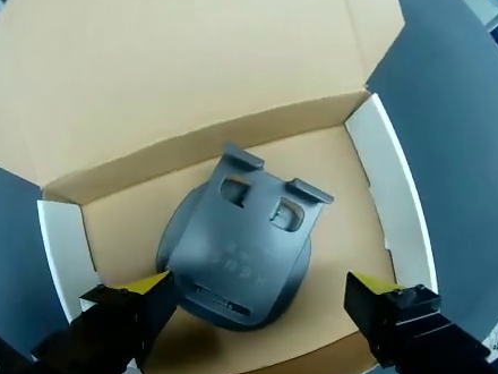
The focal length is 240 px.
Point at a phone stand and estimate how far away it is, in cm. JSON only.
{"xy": [239, 260], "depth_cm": 12.7}
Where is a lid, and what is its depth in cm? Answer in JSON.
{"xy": [171, 40], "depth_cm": 8.6}
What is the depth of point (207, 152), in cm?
13.4
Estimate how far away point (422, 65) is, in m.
0.177
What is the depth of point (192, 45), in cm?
9.0
